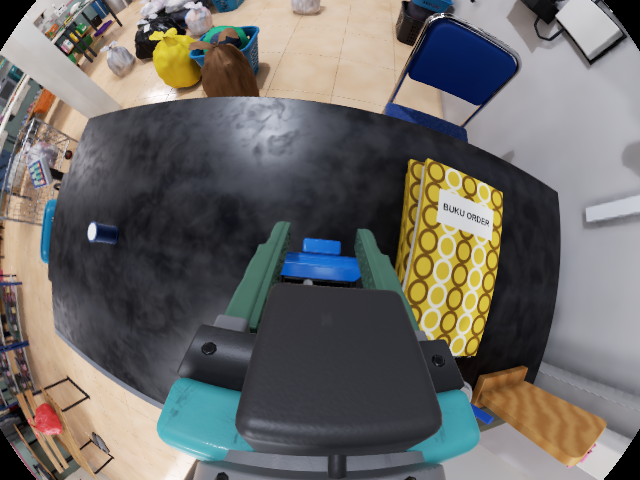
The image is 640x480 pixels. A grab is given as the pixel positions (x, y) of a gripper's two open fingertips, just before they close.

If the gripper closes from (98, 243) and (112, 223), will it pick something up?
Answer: Yes

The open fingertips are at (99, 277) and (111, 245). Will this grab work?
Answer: No

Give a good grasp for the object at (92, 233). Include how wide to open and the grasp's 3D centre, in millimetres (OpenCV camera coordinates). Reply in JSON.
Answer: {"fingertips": [[103, 249], [107, 218]], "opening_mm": 51, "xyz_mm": [-349, -10, 245]}

